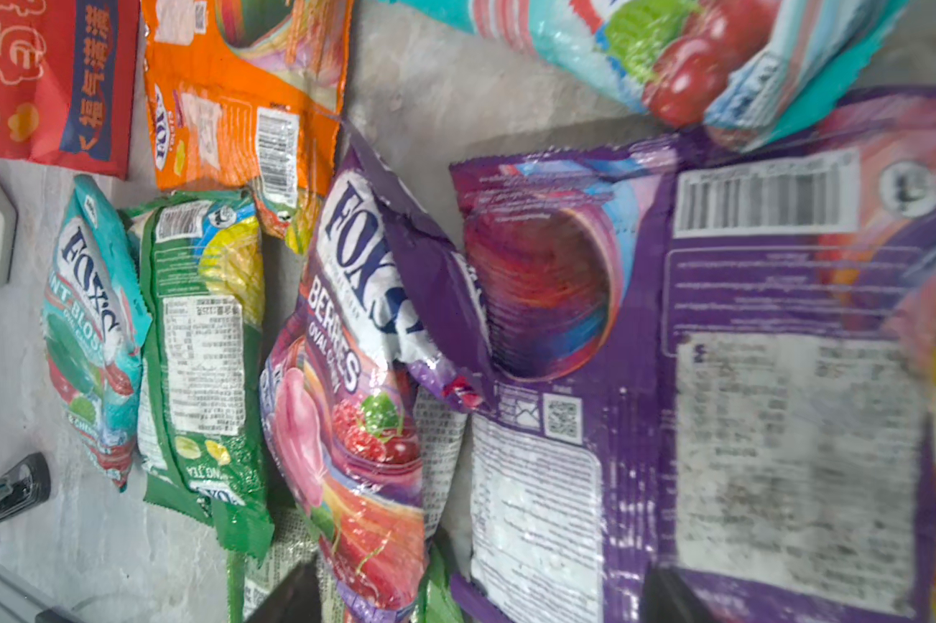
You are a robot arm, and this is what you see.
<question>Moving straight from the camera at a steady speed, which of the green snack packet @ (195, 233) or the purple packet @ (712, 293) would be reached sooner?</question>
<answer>The purple packet</answer>
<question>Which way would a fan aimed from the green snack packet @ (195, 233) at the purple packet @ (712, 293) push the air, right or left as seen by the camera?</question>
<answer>Right</answer>
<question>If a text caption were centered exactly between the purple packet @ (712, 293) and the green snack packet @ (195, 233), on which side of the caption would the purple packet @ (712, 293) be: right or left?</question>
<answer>Right</answer>
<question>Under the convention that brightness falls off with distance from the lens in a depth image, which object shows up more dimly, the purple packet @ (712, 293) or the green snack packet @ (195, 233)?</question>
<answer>The green snack packet</answer>
